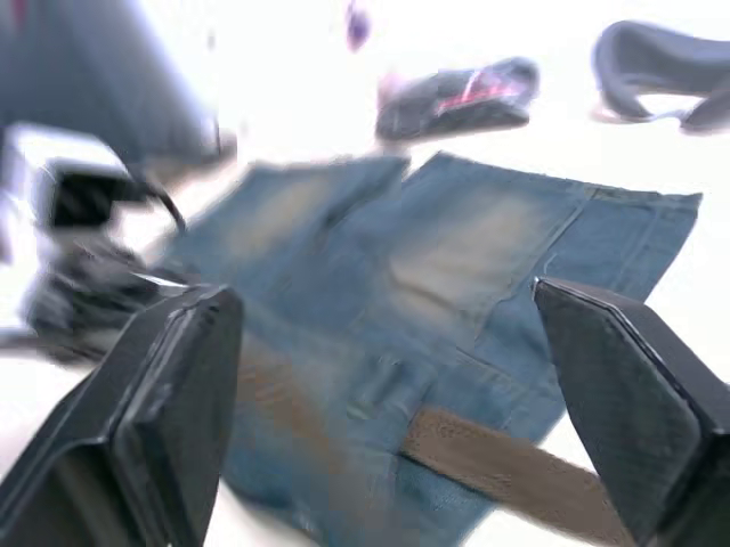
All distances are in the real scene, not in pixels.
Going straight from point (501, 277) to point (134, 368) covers 32.5 cm.
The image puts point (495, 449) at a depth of 24.2 cm.
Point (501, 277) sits 35.5 cm from the camera.
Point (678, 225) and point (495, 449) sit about 23.3 cm from each other.
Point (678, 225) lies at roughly 33.6 cm from the camera.
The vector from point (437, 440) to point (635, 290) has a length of 17.3 cm.
